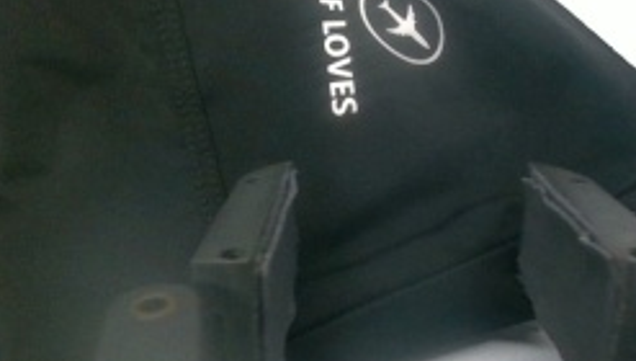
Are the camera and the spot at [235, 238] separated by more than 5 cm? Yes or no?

Yes.

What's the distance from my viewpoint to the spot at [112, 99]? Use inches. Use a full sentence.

The spot at [112, 99] sits 5.7 in from the camera.

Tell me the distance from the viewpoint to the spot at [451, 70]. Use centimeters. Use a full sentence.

The camera sees the spot at [451, 70] at a depth of 12.9 cm.

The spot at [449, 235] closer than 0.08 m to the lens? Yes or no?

No.

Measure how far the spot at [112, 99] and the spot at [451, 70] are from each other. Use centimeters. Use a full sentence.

The distance separating the spot at [112, 99] and the spot at [451, 70] is roughly 8.5 cm.

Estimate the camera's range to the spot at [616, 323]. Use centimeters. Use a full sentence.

From the viewpoint of this photo, the spot at [616, 323] is 6.9 cm away.

